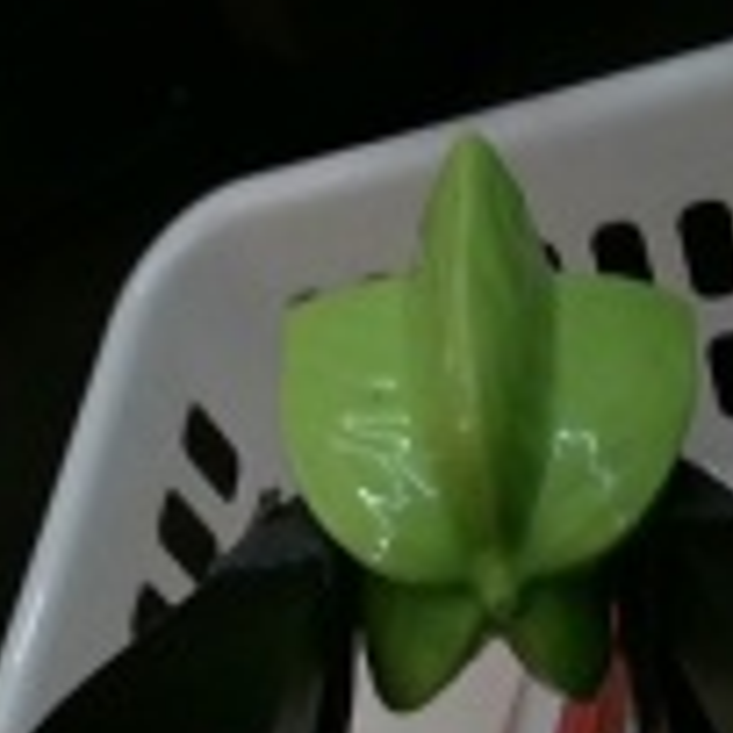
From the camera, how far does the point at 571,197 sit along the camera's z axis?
1.039 feet

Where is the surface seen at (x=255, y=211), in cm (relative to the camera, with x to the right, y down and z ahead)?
(-3.4, -3.5, 34.8)

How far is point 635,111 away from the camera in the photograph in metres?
0.295

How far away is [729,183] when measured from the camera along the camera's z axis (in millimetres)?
294

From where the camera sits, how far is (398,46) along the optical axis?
1.699 ft

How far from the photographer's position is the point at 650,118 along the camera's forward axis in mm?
295

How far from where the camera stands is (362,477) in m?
0.106

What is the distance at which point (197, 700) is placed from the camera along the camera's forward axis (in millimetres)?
90

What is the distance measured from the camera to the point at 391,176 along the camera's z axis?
0.334 meters

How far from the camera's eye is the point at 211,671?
94 mm
